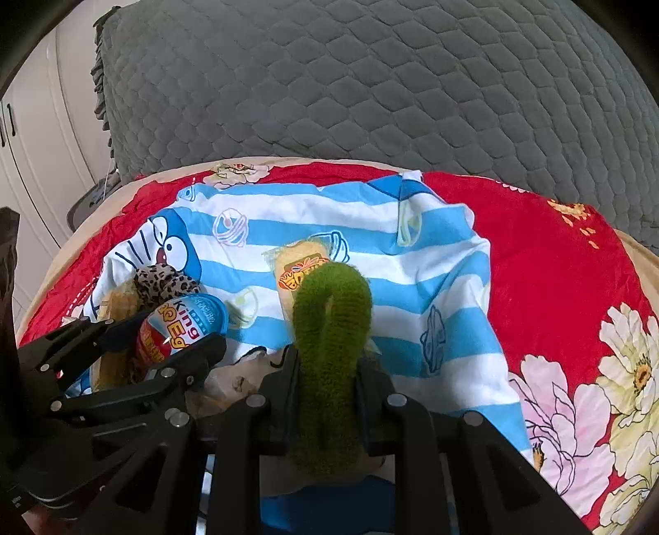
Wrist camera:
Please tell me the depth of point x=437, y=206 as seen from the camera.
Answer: Roughly 133 millimeters.
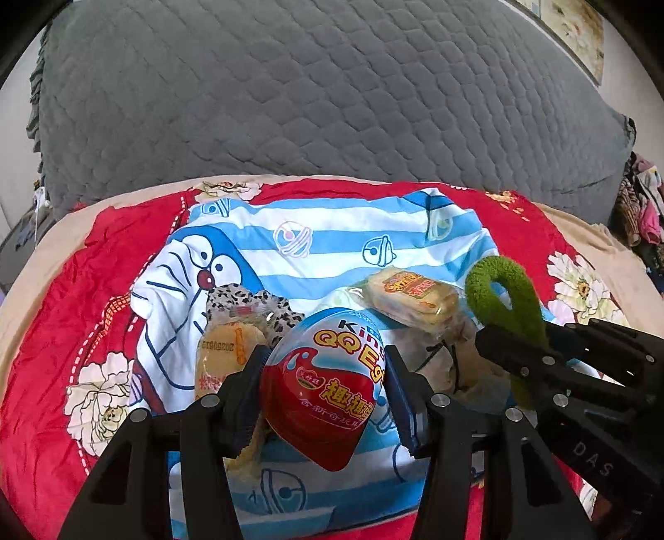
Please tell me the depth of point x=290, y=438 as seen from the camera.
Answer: Roughly 88 millimeters.
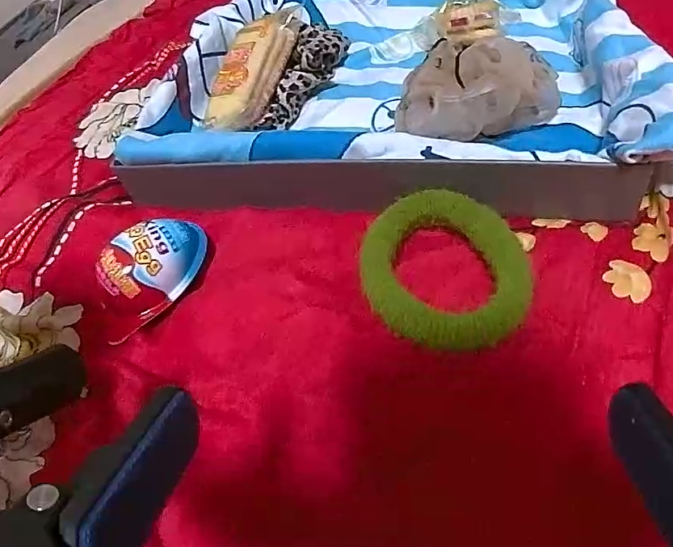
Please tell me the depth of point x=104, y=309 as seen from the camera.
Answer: Roughly 249 millimeters.
